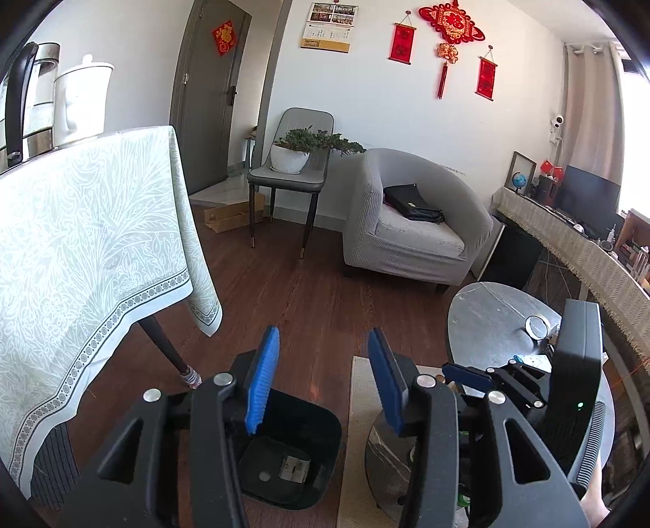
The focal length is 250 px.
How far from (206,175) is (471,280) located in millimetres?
2546

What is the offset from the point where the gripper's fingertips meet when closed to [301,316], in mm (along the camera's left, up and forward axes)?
(88, -164, 898)

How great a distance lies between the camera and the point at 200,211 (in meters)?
1.74

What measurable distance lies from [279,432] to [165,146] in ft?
2.20

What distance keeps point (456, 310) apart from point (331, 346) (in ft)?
2.06

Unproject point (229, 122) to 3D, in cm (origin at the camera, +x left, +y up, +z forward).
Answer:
(100.1, 156.4, 220.7)

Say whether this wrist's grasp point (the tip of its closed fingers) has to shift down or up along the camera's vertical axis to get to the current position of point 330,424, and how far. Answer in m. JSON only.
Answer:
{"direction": "down", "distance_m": 0.271}

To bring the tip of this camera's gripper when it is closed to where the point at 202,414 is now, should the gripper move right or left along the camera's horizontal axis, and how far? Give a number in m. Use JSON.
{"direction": "left", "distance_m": 0.034}

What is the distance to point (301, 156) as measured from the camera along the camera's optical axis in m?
1.25

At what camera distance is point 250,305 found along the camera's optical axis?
102.7 centimetres

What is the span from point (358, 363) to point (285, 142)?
1093 millimetres

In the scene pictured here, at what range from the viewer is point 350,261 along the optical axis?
1.22m

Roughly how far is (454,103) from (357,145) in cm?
77.2

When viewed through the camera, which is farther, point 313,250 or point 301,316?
point 313,250

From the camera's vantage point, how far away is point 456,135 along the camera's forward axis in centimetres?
132.9

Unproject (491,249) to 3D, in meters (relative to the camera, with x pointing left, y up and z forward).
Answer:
(-1.166, 0.134, 1.441)

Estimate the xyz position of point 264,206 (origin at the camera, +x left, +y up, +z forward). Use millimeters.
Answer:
(430, 459, 1762)

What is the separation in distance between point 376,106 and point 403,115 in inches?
7.05

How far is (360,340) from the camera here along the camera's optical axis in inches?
38.19

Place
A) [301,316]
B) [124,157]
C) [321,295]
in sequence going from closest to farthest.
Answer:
[124,157]
[301,316]
[321,295]

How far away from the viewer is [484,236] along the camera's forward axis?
104.0cm

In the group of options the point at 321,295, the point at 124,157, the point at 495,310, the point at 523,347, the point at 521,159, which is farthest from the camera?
the point at 521,159

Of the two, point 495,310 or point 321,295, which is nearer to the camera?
point 495,310

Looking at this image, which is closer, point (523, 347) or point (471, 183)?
point (523, 347)

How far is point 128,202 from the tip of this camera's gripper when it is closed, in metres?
0.31

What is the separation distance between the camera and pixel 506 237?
1355 millimetres

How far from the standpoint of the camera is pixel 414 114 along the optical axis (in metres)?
1.31
